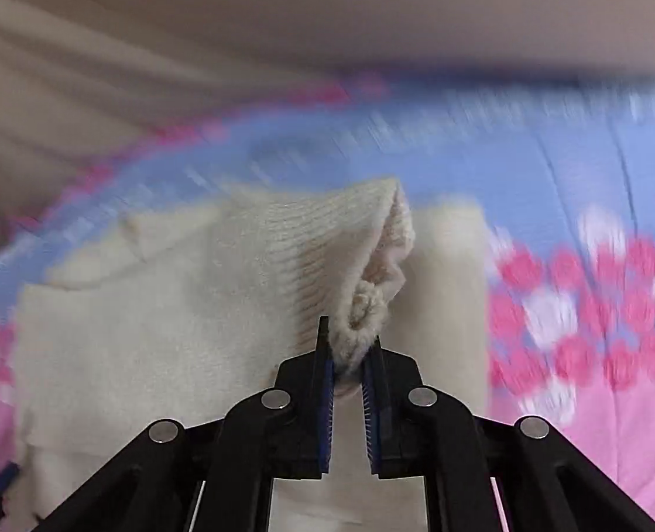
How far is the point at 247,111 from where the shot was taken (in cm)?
40.0

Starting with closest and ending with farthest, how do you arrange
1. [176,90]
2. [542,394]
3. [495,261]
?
1. [542,394]
2. [495,261]
3. [176,90]

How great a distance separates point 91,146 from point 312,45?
13.44 inches

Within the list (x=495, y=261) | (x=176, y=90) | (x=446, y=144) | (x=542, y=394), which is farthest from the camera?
(x=176, y=90)

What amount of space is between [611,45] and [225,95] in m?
0.426

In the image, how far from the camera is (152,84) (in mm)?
340

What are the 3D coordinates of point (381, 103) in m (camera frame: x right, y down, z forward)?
(0.052, -0.157, 0.330)

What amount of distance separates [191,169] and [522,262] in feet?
1.126

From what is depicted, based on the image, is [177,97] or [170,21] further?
[177,97]

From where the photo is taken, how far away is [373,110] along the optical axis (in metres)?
0.330

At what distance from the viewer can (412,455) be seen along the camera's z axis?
69mm

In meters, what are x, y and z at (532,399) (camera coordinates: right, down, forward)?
(0.120, 0.082, 0.183)

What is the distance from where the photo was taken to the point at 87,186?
0.463 meters

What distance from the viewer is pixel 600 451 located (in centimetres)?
15.3

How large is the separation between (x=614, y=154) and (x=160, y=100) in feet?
1.525

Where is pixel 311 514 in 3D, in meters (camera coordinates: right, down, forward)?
(-0.012, 0.145, 0.177)

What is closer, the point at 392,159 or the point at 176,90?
the point at 392,159

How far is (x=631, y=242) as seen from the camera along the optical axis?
194 mm

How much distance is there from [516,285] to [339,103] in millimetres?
252

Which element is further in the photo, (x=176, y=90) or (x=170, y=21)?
(x=176, y=90)

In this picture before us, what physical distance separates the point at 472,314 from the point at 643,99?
0.960ft

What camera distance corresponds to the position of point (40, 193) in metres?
0.452

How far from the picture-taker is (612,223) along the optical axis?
0.204 m
